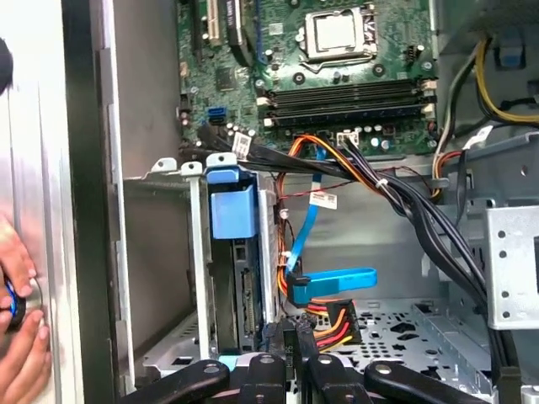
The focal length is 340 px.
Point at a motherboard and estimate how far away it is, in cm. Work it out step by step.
Location: (275, 71)
Edge pixels: (181, 78), (435, 78)
Size in the image = 435 - 181 = 254 px
Actual size: about 24.1 cm
Depth = focal length * actual size / size in the image = 340 * 24.1 / 254 = 32.3 cm
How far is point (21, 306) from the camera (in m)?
0.358
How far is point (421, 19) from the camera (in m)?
0.306
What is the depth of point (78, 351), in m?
0.376
